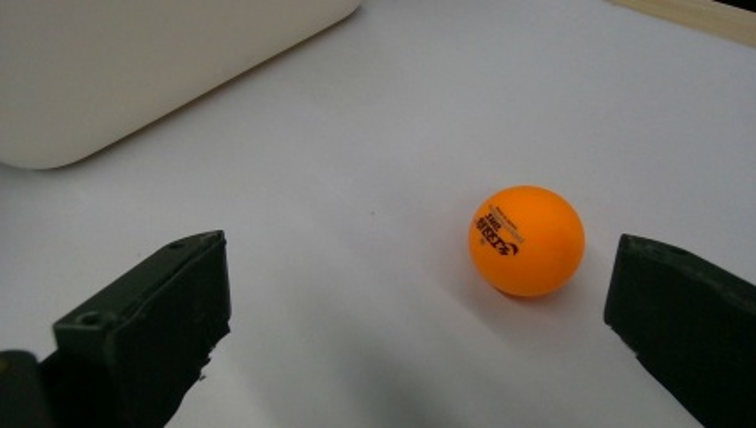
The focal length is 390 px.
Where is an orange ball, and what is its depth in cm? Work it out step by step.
Pixel: (528, 239)
Edge pixels: (485, 200), (567, 282)
Size in the image = sqrt((567 - 485)**2 + (282 - 200)**2) = 116 px
Physical size ~ 3.9 cm
Distance from the camera = focal length * physical size / size in the image = 390 * 3.9 / 116 = 13.1 cm
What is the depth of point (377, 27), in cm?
26.5
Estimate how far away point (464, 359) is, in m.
0.14
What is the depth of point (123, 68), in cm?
18.3
